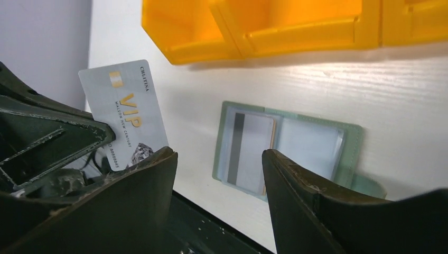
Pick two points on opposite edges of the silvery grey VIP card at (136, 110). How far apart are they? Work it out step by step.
Real size: about 5.0 cm
Edges: (99, 121), (159, 105)
Size in the image = sqrt((159 - 99)^2 + (121 - 105)^2) = 62 px
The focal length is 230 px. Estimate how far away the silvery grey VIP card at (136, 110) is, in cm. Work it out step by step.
Depth = focal length * real size / size in the image = 230 * 5.0 / 62 = 18.5 cm
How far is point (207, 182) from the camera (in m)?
0.32
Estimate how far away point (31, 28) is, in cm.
50.7
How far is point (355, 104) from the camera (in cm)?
20.0
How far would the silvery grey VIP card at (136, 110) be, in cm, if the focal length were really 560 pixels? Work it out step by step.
Depth = focal length * real size / size in the image = 560 * 5.0 / 62 = 45.2 cm
